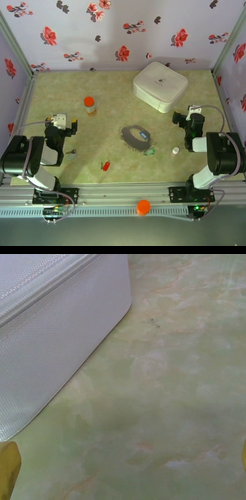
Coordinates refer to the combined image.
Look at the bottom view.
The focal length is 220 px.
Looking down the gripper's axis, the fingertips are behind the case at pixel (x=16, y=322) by 6 centimeters.
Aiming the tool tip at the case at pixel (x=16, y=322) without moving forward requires 7 centimeters to the left and 4 centimeters up.
